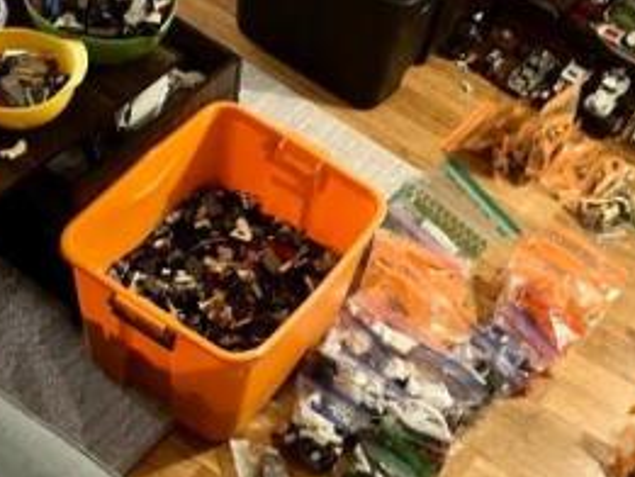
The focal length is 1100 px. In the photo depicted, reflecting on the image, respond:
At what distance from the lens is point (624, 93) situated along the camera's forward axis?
259 cm

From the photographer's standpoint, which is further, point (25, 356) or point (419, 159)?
point (419, 159)

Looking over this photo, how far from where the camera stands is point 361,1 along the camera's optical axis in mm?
2316

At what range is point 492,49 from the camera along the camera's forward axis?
2.69 metres

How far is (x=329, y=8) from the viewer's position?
2396 mm

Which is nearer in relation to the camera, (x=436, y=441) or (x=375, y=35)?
(x=436, y=441)

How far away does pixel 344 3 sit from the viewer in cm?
236

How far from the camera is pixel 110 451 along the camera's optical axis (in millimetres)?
1901

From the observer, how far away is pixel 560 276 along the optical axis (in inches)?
89.6

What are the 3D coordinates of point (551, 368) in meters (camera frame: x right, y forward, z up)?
(0.47, 2.17, -0.26)

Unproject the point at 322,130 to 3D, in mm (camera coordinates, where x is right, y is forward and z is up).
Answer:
(12, 2498, 242)

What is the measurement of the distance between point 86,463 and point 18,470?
9cm

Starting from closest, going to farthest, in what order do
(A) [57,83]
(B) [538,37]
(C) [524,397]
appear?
(A) [57,83] → (C) [524,397] → (B) [538,37]

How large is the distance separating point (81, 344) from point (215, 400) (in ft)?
1.12

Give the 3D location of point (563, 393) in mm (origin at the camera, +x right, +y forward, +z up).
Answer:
(485, 2146, -305)

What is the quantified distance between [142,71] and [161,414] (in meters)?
0.60

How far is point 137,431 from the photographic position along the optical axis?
1.94 metres

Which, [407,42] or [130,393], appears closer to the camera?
[130,393]

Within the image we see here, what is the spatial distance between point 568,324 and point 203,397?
79 cm

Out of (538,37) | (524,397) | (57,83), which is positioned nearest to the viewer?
(57,83)

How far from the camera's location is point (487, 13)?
274 centimetres

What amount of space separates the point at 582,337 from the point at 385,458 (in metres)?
0.55

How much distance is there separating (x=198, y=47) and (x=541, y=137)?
0.86 meters
